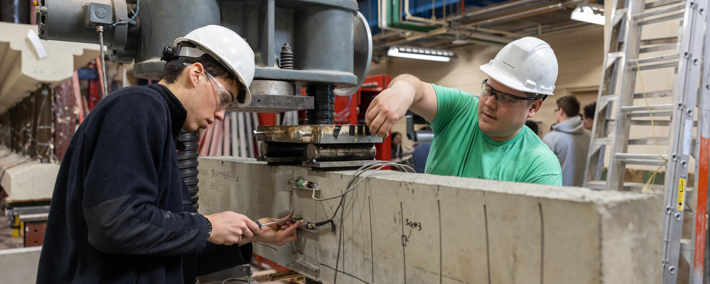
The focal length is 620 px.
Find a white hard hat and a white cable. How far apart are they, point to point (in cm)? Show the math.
White hard hat: at (224, 55), depth ≈ 190.7 cm
White cable: at (102, 57), depth ≈ 213.2 cm
Offset across the image ≈ 47.0 cm
Depth offset = 213.2 - 190.7 = 22.5 cm
Distance = √(offset across the image² + depth offset²) = √(47.0² + 22.5²) = 52.1 cm
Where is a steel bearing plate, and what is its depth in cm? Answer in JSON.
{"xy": [316, 134], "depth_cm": 207.7}
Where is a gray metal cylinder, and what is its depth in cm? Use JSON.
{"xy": [341, 152], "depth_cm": 213.6}
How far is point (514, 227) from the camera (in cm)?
154.9
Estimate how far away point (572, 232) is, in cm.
145.0
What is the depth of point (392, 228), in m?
1.853
